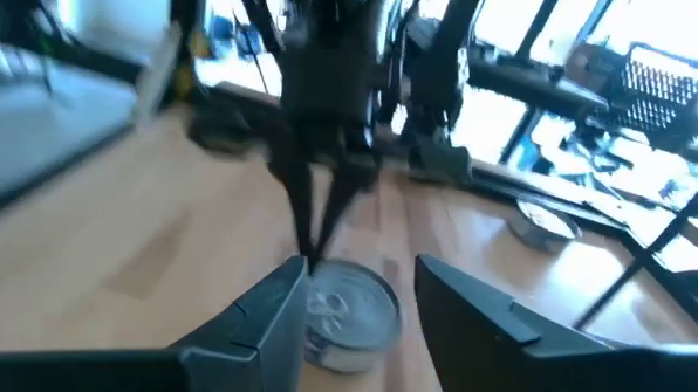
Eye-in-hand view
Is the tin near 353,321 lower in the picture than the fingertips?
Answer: yes
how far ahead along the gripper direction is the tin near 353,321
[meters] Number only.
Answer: 0.129
